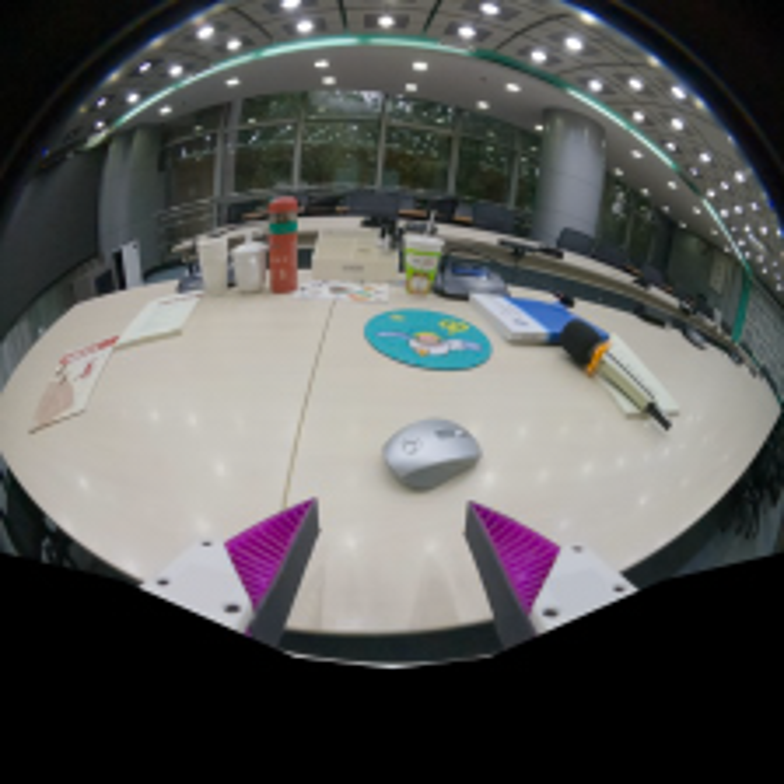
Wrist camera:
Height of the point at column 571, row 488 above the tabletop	0 inches.
